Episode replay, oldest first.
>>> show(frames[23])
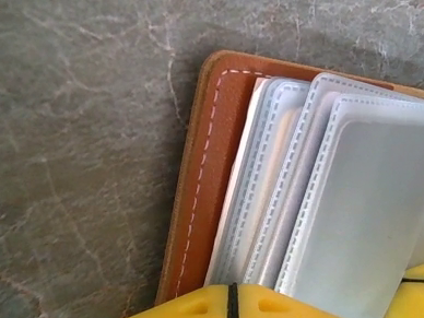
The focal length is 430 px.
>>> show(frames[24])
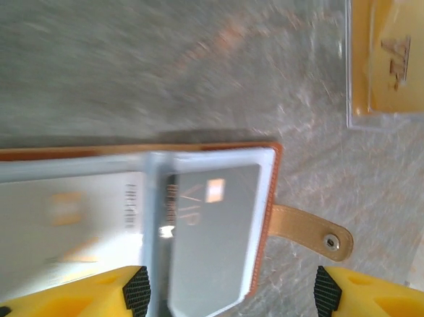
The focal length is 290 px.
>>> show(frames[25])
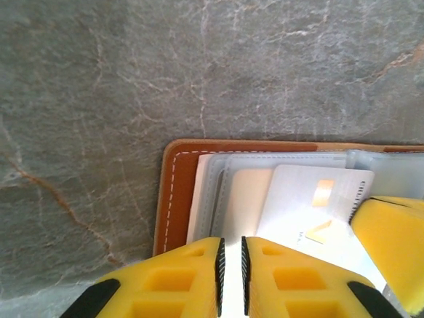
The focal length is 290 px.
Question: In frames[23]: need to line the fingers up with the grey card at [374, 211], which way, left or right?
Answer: right

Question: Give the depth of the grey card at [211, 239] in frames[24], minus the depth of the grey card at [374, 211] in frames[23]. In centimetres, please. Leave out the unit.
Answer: 3.1

